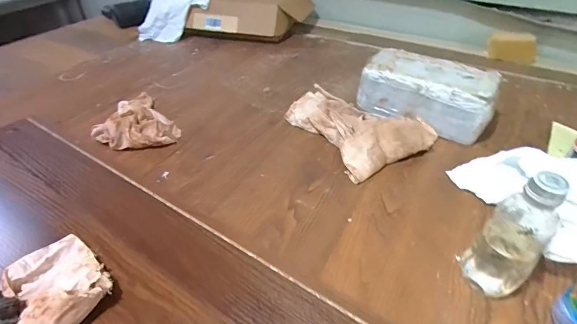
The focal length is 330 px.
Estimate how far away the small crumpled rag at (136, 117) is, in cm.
62.2
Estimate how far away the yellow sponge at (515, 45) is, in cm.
88.8
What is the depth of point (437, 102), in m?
0.601
